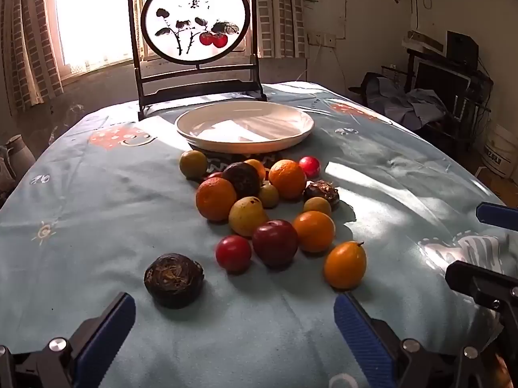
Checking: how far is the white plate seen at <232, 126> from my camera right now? Estimated at 46.5 cm.
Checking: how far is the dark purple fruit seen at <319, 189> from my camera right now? Estimated at 26.4 cm.
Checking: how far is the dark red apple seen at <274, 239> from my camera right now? Estimated at 19.5 cm.
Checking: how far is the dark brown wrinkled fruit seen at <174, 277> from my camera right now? Estimated at 18.0 cm.
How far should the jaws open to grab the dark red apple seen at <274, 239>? Probably around 3.8 cm.
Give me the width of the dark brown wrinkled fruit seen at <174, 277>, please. The dark brown wrinkled fruit seen at <174, 277>: about 4.5 cm.
